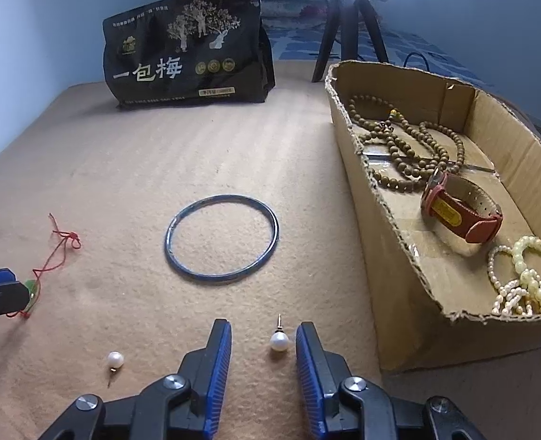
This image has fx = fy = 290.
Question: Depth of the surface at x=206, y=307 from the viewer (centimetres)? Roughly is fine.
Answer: 14 cm

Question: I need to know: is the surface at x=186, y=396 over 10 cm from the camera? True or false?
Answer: False

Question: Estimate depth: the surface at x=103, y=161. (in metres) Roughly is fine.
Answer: 0.27 m

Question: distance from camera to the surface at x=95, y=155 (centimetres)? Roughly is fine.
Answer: 28 cm

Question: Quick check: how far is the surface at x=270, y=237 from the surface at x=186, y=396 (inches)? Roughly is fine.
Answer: 5 in

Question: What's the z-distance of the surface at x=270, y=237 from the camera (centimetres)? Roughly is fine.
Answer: 18 cm

